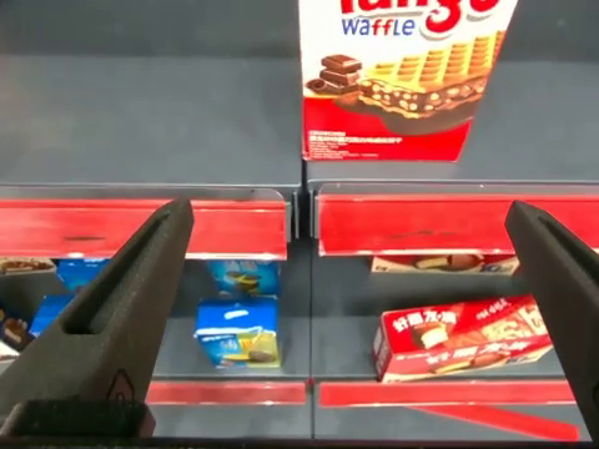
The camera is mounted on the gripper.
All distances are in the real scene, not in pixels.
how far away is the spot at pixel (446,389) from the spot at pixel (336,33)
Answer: They're about 492 millimetres apart.
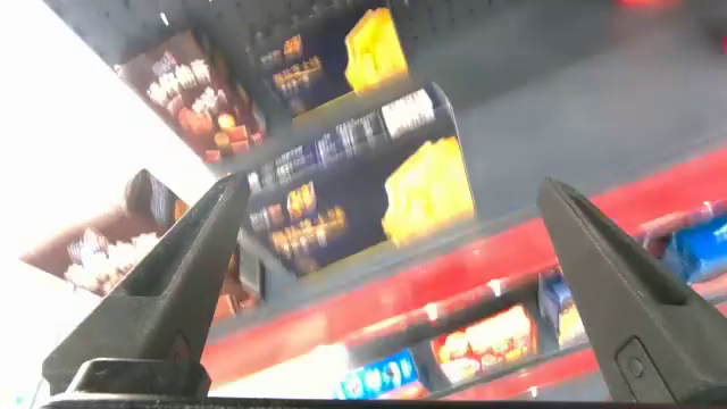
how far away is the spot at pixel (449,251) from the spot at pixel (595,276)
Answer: They're about 163 millimetres apart.
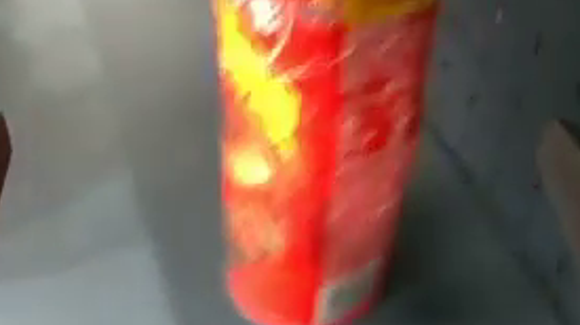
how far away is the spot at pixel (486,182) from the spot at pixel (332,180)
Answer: They're about 141 millimetres apart.
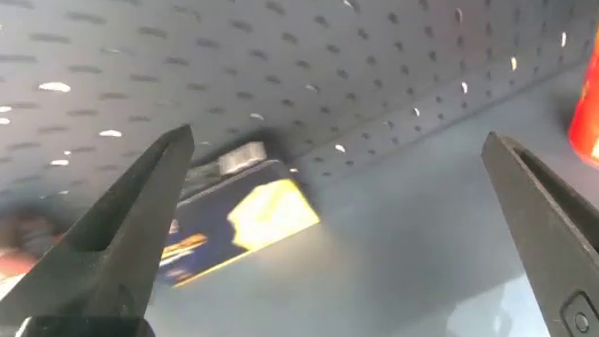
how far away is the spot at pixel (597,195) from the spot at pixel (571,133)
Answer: They're about 56 millimetres apart.
